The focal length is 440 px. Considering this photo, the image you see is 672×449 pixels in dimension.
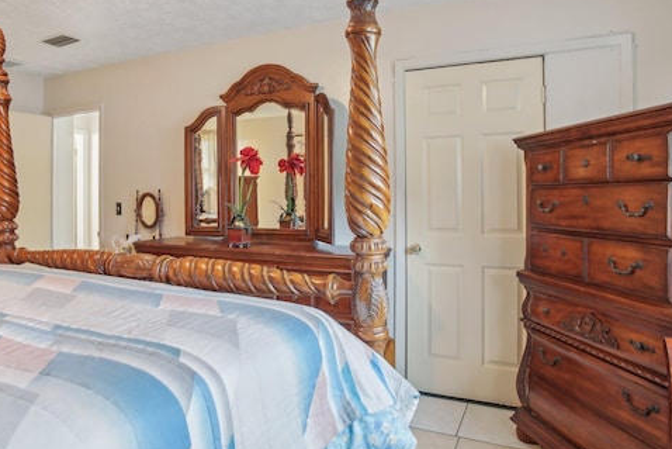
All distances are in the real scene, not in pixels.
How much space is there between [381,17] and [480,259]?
167cm

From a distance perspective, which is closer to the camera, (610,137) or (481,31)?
(610,137)

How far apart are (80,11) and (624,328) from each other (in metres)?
3.42

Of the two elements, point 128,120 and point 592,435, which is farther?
point 128,120

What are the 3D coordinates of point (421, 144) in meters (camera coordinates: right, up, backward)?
(0.54, 0.52, -2.81)

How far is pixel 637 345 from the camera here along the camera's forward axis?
5.36ft

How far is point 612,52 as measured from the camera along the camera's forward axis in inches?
93.1

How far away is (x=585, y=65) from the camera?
242 centimetres

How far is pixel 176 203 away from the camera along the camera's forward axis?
12.0 ft

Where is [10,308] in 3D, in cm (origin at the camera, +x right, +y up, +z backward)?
(-88, -23, -119)

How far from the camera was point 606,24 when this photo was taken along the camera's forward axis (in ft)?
7.79

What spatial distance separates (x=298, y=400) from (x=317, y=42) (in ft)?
8.56

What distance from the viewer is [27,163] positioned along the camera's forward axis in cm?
400

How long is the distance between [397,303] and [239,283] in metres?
1.62

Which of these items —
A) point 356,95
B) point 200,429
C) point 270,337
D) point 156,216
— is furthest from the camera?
point 156,216

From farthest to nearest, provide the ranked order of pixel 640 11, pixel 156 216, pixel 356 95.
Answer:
pixel 156 216, pixel 640 11, pixel 356 95

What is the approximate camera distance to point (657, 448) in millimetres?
1567

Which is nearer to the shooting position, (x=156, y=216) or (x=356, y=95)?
(x=356, y=95)

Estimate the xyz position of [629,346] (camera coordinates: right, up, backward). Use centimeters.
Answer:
(108, -45, -167)

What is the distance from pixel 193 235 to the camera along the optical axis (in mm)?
3484

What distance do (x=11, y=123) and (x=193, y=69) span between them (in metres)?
1.77

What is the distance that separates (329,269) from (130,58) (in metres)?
2.74

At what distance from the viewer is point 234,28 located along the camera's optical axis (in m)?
3.11
